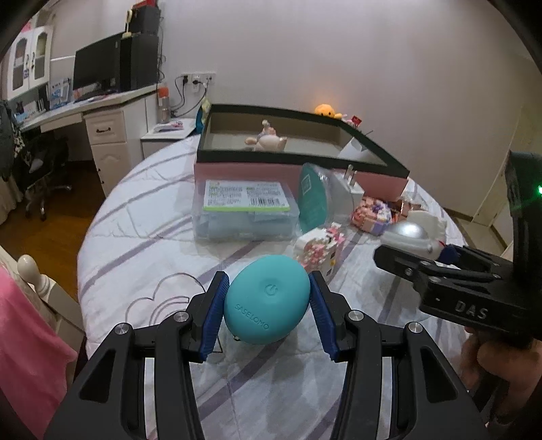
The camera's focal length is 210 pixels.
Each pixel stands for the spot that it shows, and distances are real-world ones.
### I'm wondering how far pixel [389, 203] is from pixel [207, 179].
23.2 cm.

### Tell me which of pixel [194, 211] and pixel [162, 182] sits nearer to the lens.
Pixel [194, 211].

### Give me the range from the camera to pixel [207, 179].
19.1 cm.

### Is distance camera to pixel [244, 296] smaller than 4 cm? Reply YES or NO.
NO.

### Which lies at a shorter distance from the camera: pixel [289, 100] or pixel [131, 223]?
Pixel [131, 223].

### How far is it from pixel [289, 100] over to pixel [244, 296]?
142.4 cm.

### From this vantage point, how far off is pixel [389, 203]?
24.9 cm.

